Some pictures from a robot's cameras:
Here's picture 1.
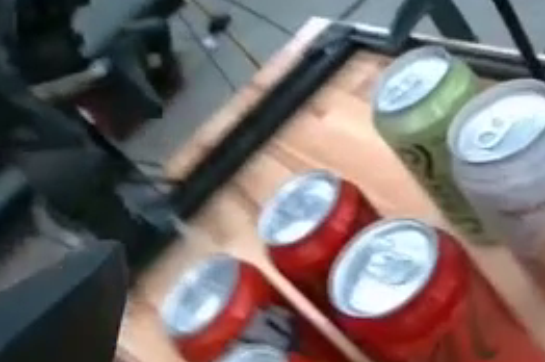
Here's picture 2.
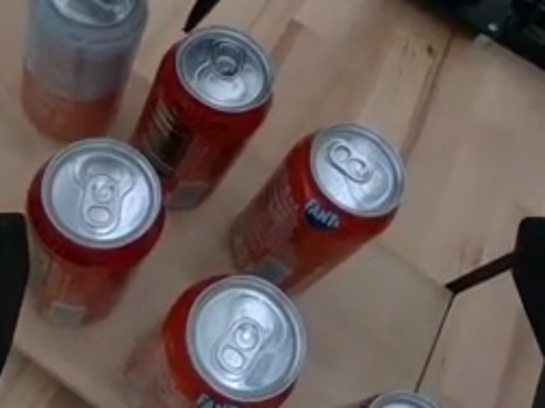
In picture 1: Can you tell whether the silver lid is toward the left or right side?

right

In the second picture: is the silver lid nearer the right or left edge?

left

